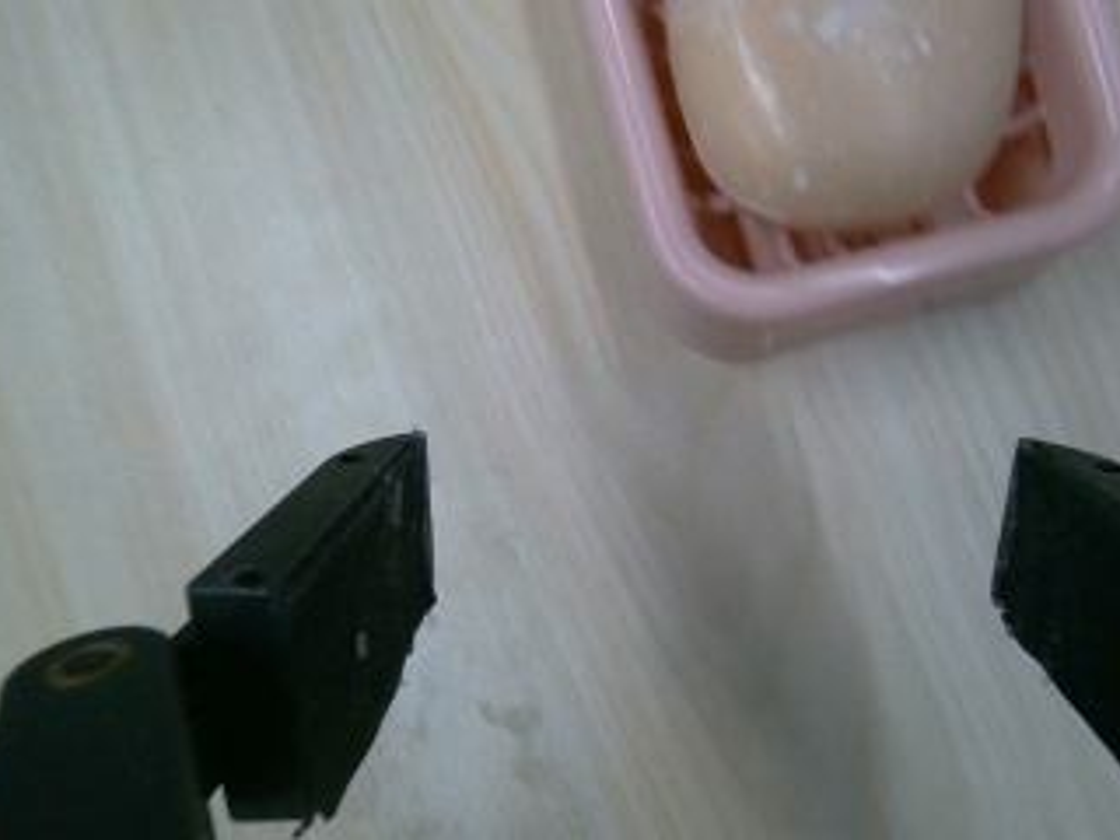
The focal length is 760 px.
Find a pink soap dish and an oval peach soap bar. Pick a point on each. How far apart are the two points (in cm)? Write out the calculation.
Pink soap dish: at (768, 288), depth ≈ 12.1 cm
Oval peach soap bar: at (845, 96), depth ≈ 11.3 cm
Difference in the image plane ≈ 2.9 cm
Depth difference = 12.1 − 11.3 = 0.8 cm
Straight-line distance = √(difference in the image plane² + depth difference²) = √(2.9² + 0.8²) = 3.0 cm
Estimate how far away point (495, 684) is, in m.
0.15
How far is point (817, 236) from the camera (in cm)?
12.4
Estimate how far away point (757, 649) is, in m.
0.15
